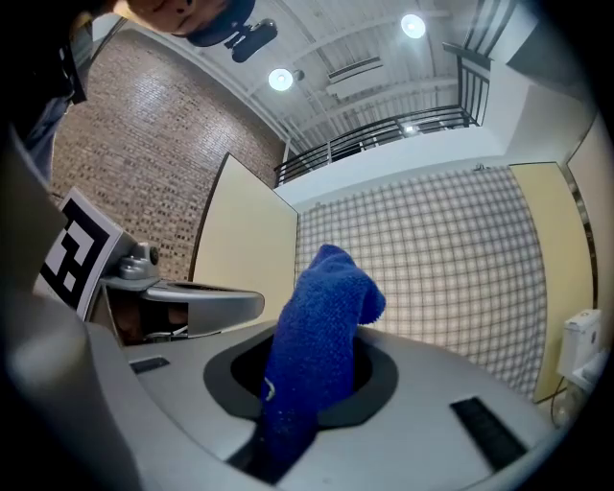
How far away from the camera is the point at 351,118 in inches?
127.21

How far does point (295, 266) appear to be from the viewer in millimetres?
1290

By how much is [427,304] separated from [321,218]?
1.00 meters

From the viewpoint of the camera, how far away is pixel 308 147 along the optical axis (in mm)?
4134

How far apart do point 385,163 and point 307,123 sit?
10.765 ft

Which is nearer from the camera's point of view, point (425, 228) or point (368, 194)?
point (425, 228)

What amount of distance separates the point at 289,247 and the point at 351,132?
8.975 ft

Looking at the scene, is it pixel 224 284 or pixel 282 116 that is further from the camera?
pixel 282 116

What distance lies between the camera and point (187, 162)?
65.63 inches

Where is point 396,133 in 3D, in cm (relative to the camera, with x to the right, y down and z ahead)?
(157.2, -194.6, 190.5)

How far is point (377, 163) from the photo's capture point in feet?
5.46

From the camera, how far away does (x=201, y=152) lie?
1.87 metres

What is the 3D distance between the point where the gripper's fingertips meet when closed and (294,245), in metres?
1.22

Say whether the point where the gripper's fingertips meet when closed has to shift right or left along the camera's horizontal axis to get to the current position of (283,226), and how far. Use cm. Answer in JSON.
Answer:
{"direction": "left", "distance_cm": 18.4}

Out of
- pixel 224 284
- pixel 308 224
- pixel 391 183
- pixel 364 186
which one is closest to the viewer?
pixel 224 284

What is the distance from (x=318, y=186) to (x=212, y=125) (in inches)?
96.57

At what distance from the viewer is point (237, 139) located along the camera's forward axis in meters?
2.52

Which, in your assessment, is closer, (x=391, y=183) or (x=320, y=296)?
(x=320, y=296)

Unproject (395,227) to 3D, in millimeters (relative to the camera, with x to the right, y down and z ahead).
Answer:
(590, -117, 865)

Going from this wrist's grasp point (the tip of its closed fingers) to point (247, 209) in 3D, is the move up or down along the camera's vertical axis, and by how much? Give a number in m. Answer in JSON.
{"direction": "up", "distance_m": 0.280}

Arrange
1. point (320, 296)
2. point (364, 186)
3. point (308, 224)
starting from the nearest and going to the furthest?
1. point (320, 296)
2. point (308, 224)
3. point (364, 186)

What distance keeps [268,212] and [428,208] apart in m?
1.11

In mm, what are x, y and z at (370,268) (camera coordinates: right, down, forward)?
(425, 155, 902)

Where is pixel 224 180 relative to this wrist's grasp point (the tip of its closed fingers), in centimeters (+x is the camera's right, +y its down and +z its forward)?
(-44.4, -41.3, 59.9)

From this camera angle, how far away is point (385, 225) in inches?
35.89

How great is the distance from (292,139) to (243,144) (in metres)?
1.94

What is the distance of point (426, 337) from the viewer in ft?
1.94
